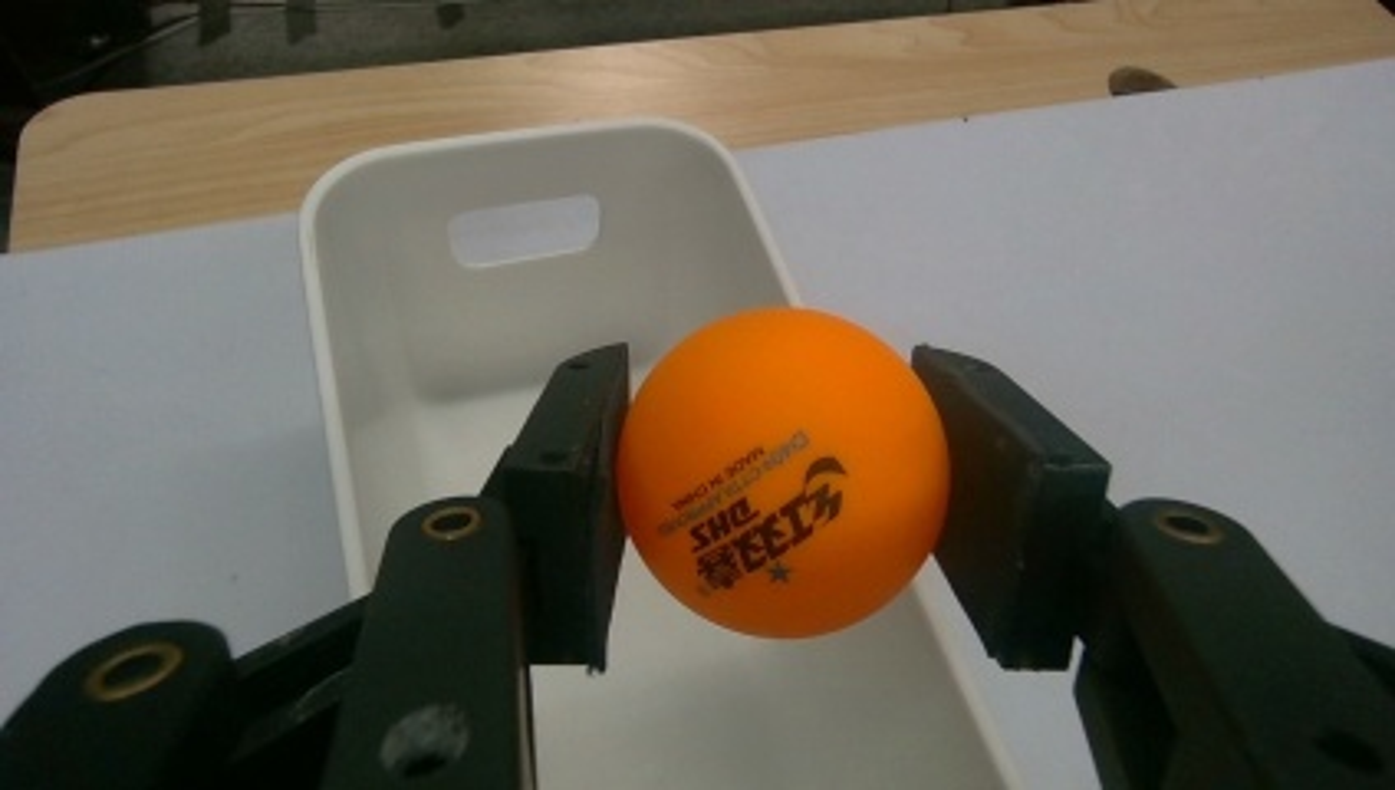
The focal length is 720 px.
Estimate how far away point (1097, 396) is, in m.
0.277
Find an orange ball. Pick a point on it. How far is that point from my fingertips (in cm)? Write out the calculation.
Where the fingertips would meet: at (758, 442), depth ≈ 11.4 cm
Orange ball: at (784, 472), depth ≈ 7.8 cm
Ahead = object depth - fingertip depth = 7.8 - 11.4 = -3.6 cm
Right of the fingertips ≈ 0.0 cm
Down from the fingertips ≈ 0.1 cm
Total distance = √(ahead² + right² + down²) = √((-3.6)² + 0.0² + 0.1²) = 3.6 cm
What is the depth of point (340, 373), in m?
0.140
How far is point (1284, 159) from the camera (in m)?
0.365
